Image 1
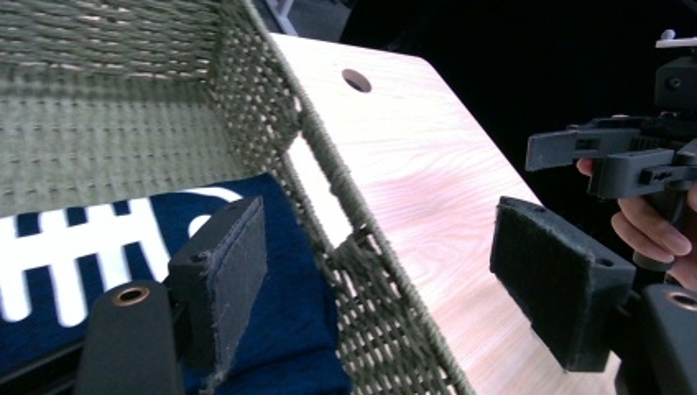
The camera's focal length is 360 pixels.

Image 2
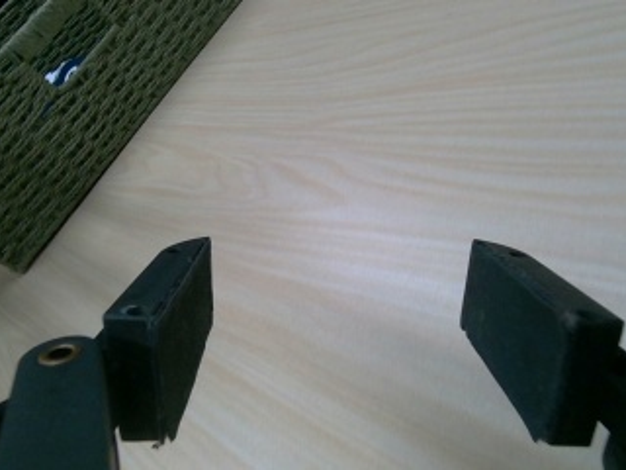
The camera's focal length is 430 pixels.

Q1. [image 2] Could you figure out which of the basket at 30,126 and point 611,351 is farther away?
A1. The basket at 30,126.

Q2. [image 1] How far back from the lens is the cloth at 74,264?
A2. Approx. 17 cm.

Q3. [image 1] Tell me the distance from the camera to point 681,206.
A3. Approx. 23 cm.

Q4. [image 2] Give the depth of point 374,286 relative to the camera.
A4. Approx. 19 cm.

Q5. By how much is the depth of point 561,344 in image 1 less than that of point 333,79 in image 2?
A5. 23 cm.

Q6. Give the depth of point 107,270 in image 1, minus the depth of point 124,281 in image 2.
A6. -11 cm.

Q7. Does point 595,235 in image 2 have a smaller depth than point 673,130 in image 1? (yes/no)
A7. Yes.

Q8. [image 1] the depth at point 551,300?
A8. Approx. 8 cm.

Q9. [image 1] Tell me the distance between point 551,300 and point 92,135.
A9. Approx. 31 cm.

